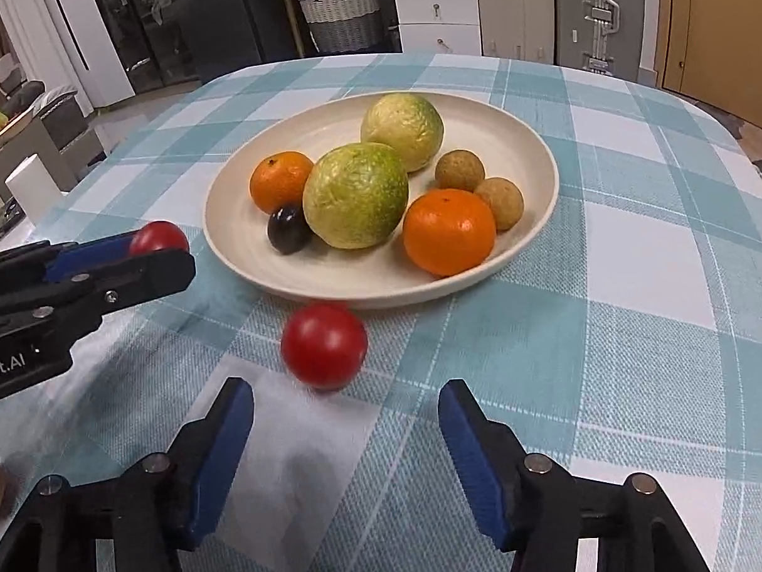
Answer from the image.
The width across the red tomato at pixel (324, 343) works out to 0.033 meters.
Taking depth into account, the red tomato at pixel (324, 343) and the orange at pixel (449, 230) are 0.072 meters apart.
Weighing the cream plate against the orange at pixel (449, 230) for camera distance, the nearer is the orange.
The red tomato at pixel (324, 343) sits 0.141 meters from the camera.
